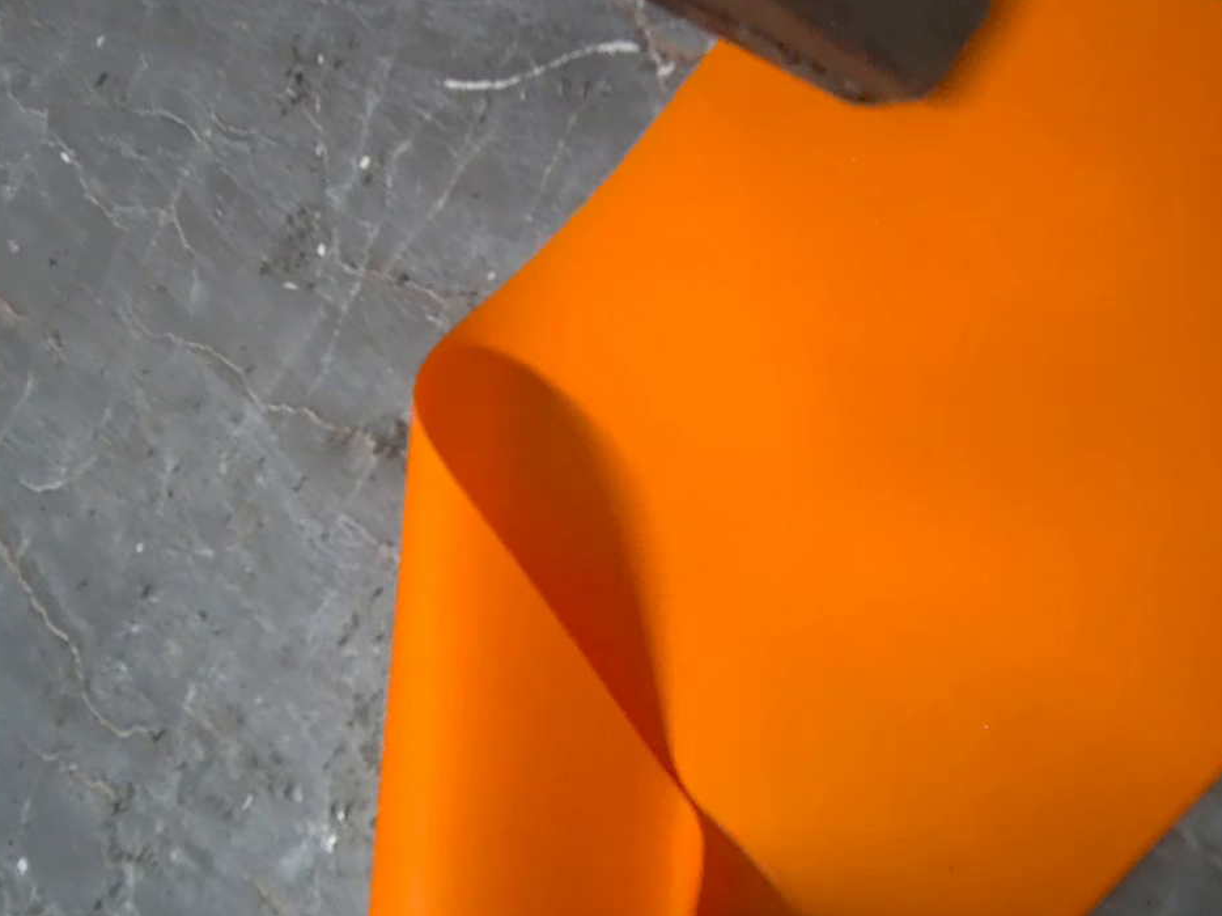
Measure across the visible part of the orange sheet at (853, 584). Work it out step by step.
True size ≈ 9.7 cm
Endpoints: (523, 272), (1139, 855)
Size in the image = √((1139 - 523)² + (855 - 272)²) = 848 px
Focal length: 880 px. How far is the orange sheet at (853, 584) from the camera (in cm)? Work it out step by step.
Depth = focal length · true size / size in the image = 880 · 9.7 / 848 = 10.1 cm
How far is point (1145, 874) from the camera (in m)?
0.09
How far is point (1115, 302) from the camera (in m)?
0.09
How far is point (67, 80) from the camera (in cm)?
17.0
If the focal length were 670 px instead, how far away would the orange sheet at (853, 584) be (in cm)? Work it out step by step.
Depth = focal length · true size / size in the image = 670 · 9.7 / 848 = 7.7 cm
